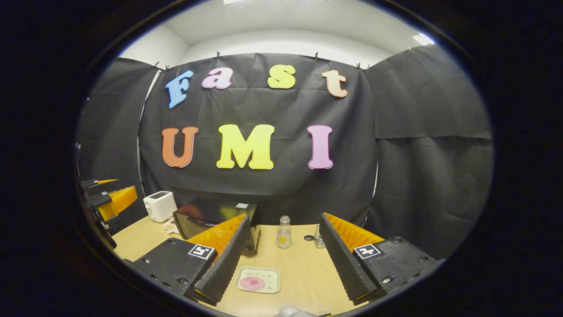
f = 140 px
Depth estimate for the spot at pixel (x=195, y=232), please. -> I'd estimate 44.3 cm.
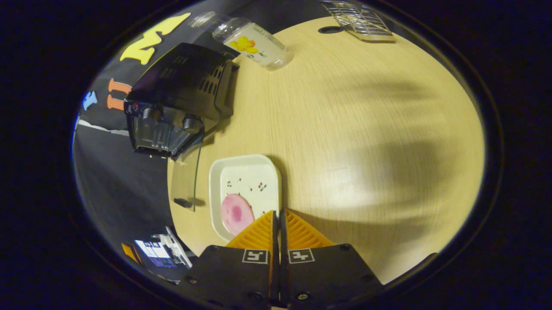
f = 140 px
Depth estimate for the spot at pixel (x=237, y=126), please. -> I'd estimate 22.1 cm.
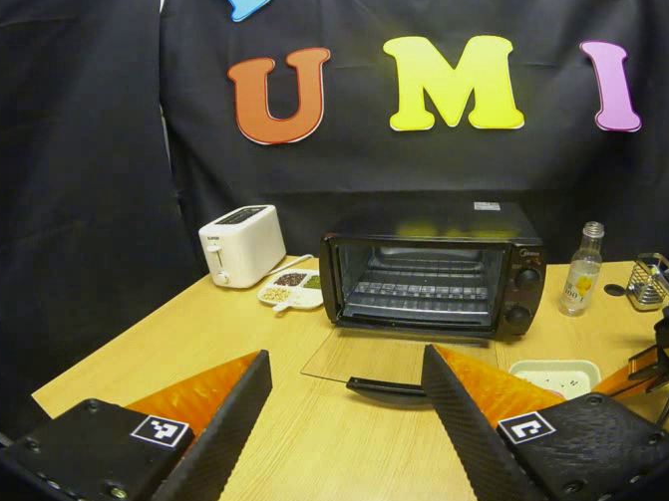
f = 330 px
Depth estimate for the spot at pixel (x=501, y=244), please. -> I'd estimate 37.6 cm.
